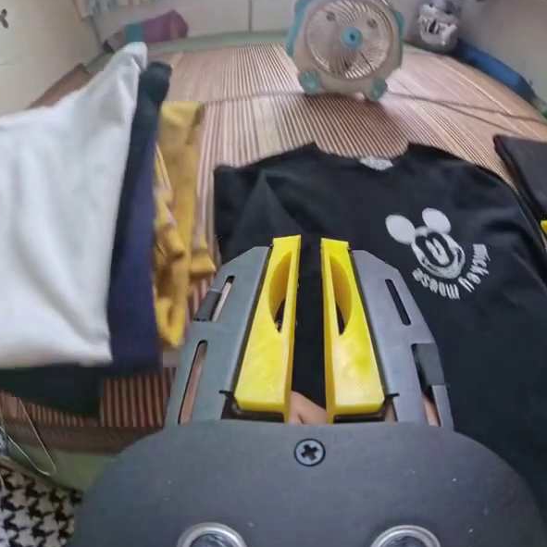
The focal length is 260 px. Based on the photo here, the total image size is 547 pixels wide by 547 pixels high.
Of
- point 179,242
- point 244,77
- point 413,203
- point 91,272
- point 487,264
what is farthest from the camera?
point 244,77

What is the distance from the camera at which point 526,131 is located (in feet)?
2.12

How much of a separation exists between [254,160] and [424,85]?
904 millimetres

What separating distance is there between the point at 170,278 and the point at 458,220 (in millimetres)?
506

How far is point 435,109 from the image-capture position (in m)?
0.67

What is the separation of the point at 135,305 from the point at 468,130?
96.9 centimetres

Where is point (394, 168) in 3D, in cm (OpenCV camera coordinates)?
(26.2, -22.9, 49.9)

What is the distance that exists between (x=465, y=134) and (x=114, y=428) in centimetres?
107.7

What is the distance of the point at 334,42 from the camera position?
549 mm

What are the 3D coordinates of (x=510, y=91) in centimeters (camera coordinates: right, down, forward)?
(140.1, -110.3, 88.6)

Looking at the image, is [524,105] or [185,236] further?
[524,105]

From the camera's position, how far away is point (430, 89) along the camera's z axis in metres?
0.77

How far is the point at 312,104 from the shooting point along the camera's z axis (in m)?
0.65

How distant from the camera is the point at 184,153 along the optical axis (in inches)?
12.73

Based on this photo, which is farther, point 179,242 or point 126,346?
point 179,242

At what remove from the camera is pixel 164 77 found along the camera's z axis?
10.49 inches

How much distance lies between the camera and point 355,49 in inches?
22.09

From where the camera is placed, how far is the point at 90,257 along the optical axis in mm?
162

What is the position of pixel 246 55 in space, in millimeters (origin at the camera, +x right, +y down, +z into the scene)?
(-168, -1022, 973)

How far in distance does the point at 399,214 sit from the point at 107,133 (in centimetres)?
46.5

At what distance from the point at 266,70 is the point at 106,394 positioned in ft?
3.58

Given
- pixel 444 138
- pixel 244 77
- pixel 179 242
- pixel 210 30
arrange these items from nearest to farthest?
pixel 179 242 → pixel 444 138 → pixel 244 77 → pixel 210 30

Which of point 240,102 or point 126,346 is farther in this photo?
point 240,102
